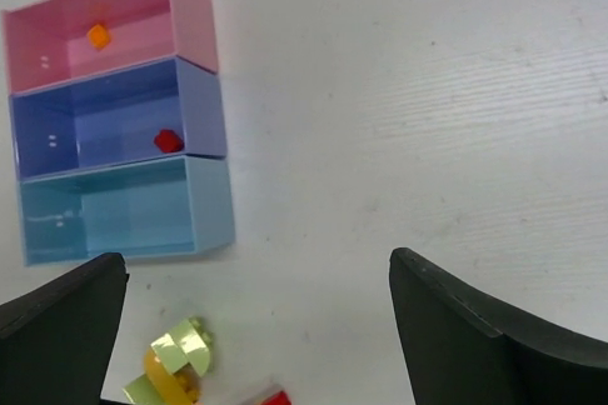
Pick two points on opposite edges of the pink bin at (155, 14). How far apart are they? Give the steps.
Actual size ≈ 18.0 cm
Edges: (5, 37), (212, 14)
Apparent size = √((212 − 5)² + (37 − 14)²) = 208 px
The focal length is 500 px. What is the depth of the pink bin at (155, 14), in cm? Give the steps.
Depth = focal length × actual size / apparent size = 500 × 18.0 / 208 = 43.3 cm
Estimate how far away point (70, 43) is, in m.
0.48
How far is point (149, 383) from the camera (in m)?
0.42
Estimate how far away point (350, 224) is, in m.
0.40
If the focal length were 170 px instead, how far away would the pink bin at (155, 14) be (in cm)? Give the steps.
Depth = focal length × actual size / apparent size = 170 × 18.0 / 208 = 14.7 cm
